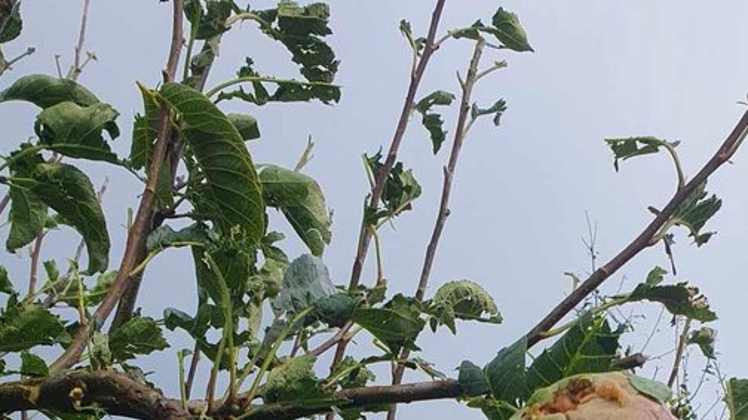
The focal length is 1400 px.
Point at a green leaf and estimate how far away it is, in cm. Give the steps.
Location: (218, 163)
Edges: (180, 83), (254, 241)
Size in pixels = √((254 - 180)² + (241 - 83)²) = 174 px
True size ≈ 6.8 cm
Depth = focal length × true size / size in pixels = 1400 × 6.8 / 174 = 54.7 cm
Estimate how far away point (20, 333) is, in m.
0.57
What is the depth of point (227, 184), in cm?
55.7
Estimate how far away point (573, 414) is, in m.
0.47
